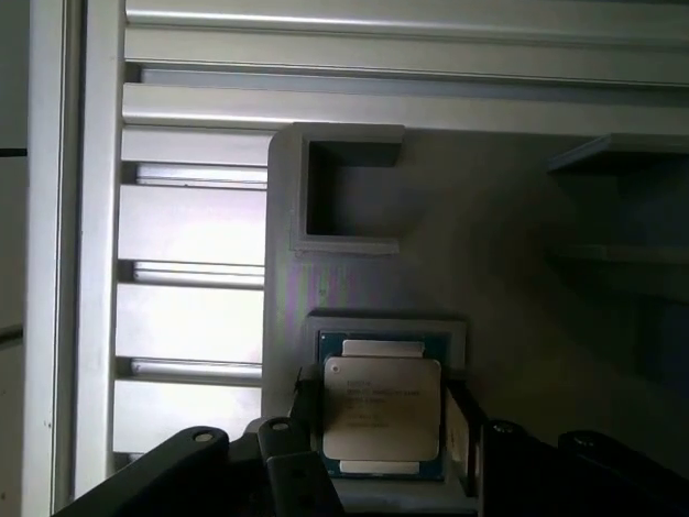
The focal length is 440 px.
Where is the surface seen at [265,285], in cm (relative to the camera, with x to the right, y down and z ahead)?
(-3.0, 1.0, 16.8)

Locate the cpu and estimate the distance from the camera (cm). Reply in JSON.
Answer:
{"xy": [382, 406], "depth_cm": 15.5}

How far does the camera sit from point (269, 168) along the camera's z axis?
0.556 ft

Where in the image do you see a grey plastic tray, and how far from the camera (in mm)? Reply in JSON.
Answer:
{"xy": [369, 279], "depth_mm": 167}

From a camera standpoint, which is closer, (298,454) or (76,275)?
(298,454)

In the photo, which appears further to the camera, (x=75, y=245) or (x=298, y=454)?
(x=75, y=245)

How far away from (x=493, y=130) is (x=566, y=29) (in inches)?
1.96

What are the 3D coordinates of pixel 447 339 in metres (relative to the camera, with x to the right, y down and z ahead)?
(0.037, 0.029, 0.158)

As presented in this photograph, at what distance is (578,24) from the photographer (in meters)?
0.170

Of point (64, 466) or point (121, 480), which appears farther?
point (64, 466)

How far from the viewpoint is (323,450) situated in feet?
0.517

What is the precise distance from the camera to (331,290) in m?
0.167

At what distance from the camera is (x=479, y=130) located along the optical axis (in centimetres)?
17.0

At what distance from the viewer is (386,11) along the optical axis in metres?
0.172

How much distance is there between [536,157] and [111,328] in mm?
182

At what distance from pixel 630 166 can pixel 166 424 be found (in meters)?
0.200

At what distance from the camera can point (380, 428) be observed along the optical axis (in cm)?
15.5

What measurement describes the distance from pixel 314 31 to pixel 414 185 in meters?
0.074

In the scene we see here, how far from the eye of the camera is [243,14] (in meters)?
0.172
